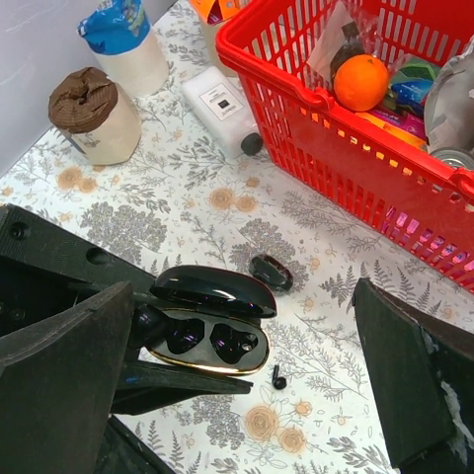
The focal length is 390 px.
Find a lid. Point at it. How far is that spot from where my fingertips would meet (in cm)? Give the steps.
Where the fingertips would meet: pixel (244, 291), depth ≈ 14.9 cm
Lid: pixel (209, 290), depth ≈ 15.4 cm
Forward = object depth - fingertip depth = 15.4 - 14.9 = 0.5 cm
Right of the fingertips ≈ -1.4 cm
Down from the fingertips ≈ 0.1 cm
Straight-line distance = sqrt(forward^2 + right^2 + down^2) = sqrt(0.5^2 + (-1.4)^2 + 0.1^2) = 1.5 cm
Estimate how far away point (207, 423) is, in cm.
49.0
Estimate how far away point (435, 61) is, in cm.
57.7
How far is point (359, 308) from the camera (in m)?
0.145
